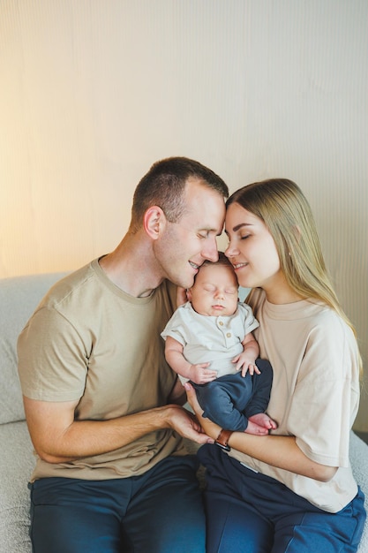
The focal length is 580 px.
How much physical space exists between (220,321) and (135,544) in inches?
24.3

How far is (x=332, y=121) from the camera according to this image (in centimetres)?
226

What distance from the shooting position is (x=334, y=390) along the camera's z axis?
137 cm

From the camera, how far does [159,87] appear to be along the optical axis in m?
2.30

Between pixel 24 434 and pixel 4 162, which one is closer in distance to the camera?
pixel 24 434

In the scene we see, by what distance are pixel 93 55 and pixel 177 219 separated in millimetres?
1035

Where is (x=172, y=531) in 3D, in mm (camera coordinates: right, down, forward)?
(-29, 649, 1483)

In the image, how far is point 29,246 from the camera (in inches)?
100

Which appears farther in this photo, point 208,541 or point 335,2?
point 335,2

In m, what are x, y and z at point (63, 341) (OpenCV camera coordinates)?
(-0.32, 0.18, 1.57)

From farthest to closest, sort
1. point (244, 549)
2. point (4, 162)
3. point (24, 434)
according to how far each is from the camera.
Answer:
point (4, 162) > point (24, 434) > point (244, 549)

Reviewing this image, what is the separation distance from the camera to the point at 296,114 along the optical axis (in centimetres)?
227

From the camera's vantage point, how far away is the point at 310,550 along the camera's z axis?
54.5 inches

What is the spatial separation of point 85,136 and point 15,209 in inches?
17.8

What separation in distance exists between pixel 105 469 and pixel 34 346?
0.42 m

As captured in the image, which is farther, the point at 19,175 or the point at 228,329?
the point at 19,175

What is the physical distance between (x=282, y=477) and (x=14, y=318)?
110 cm

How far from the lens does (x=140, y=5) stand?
7.34ft

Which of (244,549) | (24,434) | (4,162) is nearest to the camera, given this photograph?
(244,549)

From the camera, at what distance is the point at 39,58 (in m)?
2.32

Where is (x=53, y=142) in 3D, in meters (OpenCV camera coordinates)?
(-0.54, -0.55, 2.40)

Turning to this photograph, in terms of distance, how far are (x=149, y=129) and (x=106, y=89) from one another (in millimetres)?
230

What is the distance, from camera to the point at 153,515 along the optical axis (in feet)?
5.08
